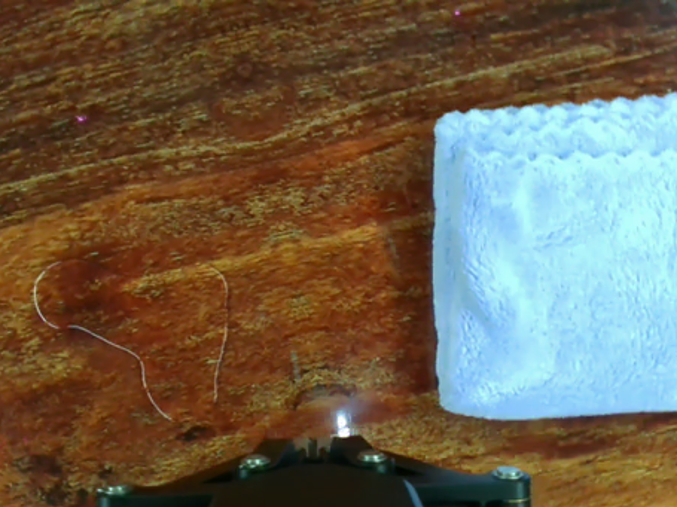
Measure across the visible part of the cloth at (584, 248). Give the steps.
True size ≈ 15.7 cm
Edges: (577, 106), (593, 414)
Size in the image = √((593 − 577)² + (414 − 106)²) = 308 px
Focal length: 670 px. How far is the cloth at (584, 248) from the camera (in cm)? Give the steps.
Depth = focal length × true size / size in the image = 670 × 15.7 / 308 = 34.2 cm
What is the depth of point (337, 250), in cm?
37.2
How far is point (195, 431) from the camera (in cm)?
38.5
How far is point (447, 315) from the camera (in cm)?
35.2
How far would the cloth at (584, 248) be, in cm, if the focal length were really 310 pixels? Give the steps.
Depth = focal length × true size / size in the image = 310 × 15.7 / 308 = 15.8 cm
